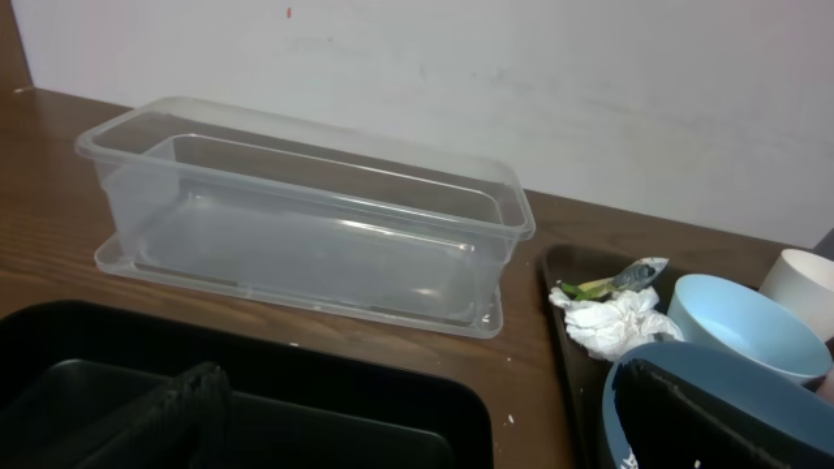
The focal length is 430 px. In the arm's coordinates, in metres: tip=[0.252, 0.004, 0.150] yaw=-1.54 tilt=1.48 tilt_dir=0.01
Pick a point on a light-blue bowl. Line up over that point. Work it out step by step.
Light-blue bowl: at (731, 319)
Where the gripper would land: below the image
Offset right in the image ≈ 0.331 m
Offset up in the image ≈ 0.234 m
Image right, in the arm's axes = (cos(yaw), sin(yaw)) = (cos(-1.54), sin(-1.54)) = (0.031, -1.000)
Image up, in the arm's axes = (-sin(yaw), cos(yaw)) = (1.000, 0.031)
Move = offset right * image right + offset up * image up = 0.331 * (0.031, -1.000) + 0.234 * (1.000, 0.031) = (0.244, -0.324) m
New position = tip + move = (0.252, 0.004) + (0.244, -0.324) = (0.496, -0.320) m
Length of the move = sqrt(0.244^2 + (-0.324)^2) = 0.406 m
Already lined up (within 0.02 m)? 0.406 >= 0.02, so no
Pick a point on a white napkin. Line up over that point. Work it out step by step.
White napkin: at (613, 326)
Where the gripper would land: below the image
Offset right in the image ≈ 0.192 m
Offset up in the image ≈ 0.194 m
Image right, in the arm's axes = (cos(yaw), sin(yaw)) = (cos(-1.54), sin(-1.54)) = (0.031, -1.000)
Image up, in the arm's axes = (-sin(yaw), cos(yaw)) = (1.000, 0.031)
Move = offset right * image right + offset up * image up = 0.192 * (0.031, -1.000) + 0.194 * (1.000, 0.031) = (0.200, -0.186) m
New position = tip + move = (0.252, 0.004) + (0.200, -0.186) = (0.452, -0.182) m
Length of the move = sqrt(0.200^2 + (-0.186)^2) = 0.273 m
Already lined up (within 0.02 m)? 0.273 >= 0.02, so no
